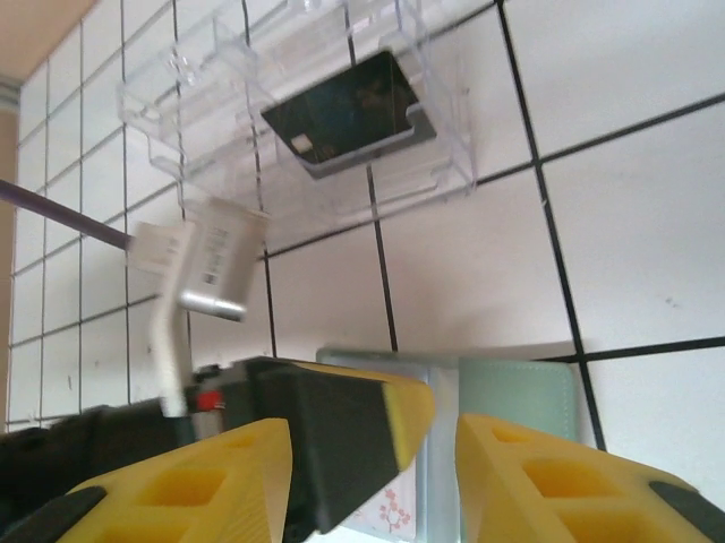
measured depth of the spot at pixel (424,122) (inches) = 9.0
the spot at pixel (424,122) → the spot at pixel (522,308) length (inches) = 4.2
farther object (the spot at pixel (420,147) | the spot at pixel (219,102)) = spot at pixel (219,102)
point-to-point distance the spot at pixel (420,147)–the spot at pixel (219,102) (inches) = 8.5
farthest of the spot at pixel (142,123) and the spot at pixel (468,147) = spot at pixel (142,123)
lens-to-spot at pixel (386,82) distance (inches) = 8.4
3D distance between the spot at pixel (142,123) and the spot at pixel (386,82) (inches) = 13.7
